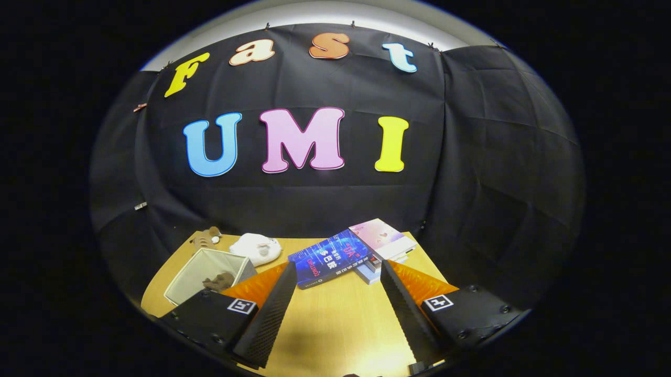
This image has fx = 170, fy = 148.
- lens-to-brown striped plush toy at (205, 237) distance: 63.3 centimetres
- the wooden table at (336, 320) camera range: 35.2 centimetres
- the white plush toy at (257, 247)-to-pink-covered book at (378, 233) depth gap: 12.4 centimetres
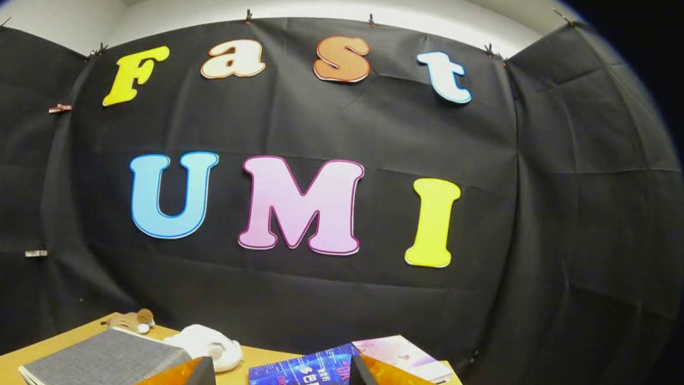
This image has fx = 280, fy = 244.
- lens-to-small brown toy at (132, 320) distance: 62.2 centimetres
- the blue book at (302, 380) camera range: 44.7 centimetres
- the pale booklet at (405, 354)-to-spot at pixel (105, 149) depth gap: 26.0 centimetres
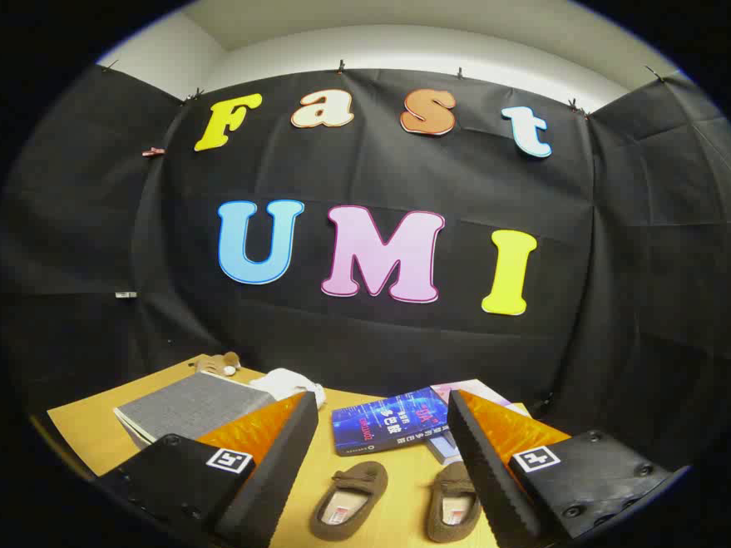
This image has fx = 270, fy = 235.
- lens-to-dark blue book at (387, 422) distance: 51.5 centimetres
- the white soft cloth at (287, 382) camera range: 60.1 centimetres
